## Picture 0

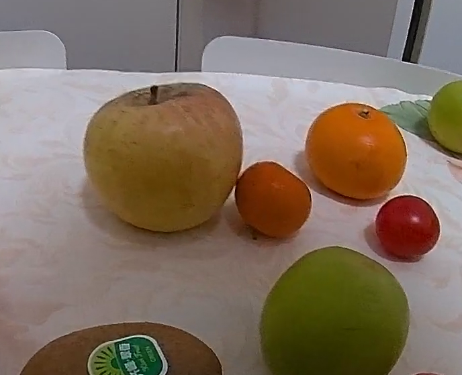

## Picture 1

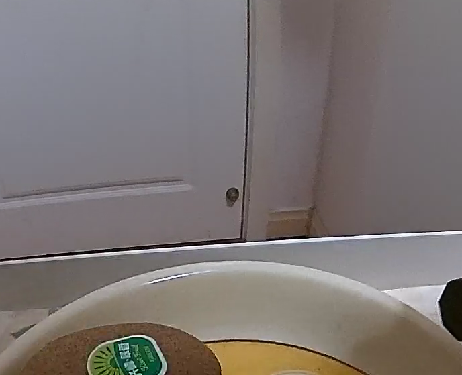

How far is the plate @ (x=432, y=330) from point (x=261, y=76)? 96.6 cm
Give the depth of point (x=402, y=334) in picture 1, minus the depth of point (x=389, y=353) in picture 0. 2.4 cm
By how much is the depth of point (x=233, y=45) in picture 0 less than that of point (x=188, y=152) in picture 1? 80.8 cm
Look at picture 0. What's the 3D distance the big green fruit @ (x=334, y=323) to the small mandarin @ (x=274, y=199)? 8.3 cm
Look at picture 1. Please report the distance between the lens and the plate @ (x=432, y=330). 17.1 cm
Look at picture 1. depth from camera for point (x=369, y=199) 99.6 cm
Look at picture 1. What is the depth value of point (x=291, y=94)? 113.4 cm
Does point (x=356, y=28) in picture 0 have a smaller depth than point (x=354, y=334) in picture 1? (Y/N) N
